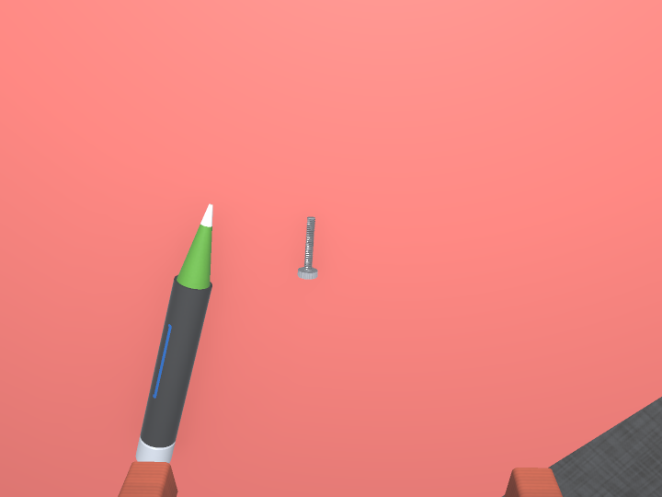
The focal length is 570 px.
The surface at (382,468) — depth? A rough figure will do.
=> 9 inches
The bolt @ (309,248) — depth? A rough figure will do.
=> 8 inches
The marker @ (177,349) — depth? A rough figure will do.
=> 8 inches
The surface at (621,160) — depth? A rough figure will do.
=> 8 inches
